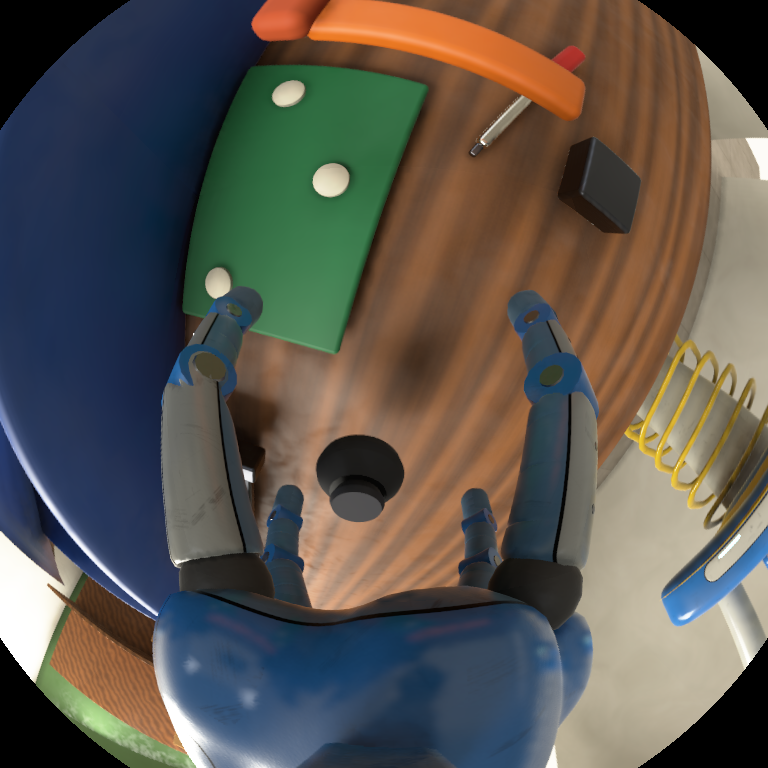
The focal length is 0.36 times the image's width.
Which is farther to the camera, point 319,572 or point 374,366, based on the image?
point 319,572

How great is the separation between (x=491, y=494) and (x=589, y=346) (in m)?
0.184

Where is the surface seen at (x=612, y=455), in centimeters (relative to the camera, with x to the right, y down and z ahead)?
(140.0, 43.8, 125.6)

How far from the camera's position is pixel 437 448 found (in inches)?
9.53

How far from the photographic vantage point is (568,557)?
0.109 ft

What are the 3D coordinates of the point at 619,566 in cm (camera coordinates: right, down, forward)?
(139.0, 107.7, 95.4)

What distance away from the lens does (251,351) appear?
20.1cm

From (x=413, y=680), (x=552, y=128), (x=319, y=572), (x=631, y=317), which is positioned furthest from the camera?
(x=319, y=572)

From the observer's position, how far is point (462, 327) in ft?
0.631

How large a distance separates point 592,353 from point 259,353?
0.284m

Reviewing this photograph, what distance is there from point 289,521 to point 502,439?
0.195m

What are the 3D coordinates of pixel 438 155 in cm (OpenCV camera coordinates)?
(3.6, -15.1, 13.7)

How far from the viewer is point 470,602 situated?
24 millimetres

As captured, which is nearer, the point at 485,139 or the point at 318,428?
the point at 485,139

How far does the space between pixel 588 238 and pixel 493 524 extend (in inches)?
8.62

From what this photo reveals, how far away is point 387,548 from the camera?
32.2 cm

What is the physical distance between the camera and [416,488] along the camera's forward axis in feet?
0.873

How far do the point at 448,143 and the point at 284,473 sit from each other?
0.316 m

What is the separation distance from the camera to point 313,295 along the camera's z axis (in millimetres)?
165

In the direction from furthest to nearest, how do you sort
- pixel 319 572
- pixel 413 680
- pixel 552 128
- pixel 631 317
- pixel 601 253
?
pixel 319 572
pixel 631 317
pixel 601 253
pixel 552 128
pixel 413 680

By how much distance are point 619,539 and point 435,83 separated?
6.646ft

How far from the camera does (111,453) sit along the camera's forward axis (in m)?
0.117
